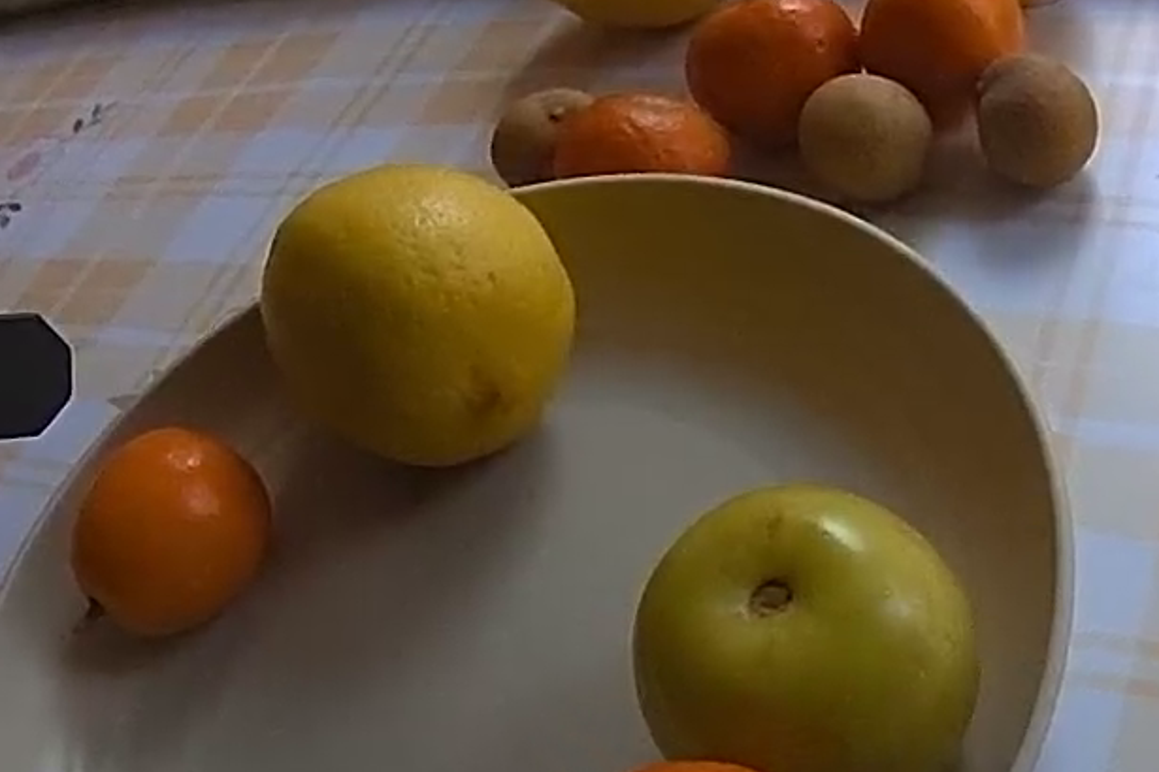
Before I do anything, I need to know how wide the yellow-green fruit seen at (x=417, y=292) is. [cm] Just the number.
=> 5.7
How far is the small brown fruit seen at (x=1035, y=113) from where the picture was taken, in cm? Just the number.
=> 26.7
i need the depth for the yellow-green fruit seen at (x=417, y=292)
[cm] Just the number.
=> 23.4
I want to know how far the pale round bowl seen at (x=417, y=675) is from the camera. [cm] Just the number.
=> 24.1
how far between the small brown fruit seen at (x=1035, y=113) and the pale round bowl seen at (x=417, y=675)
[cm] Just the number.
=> 16.0
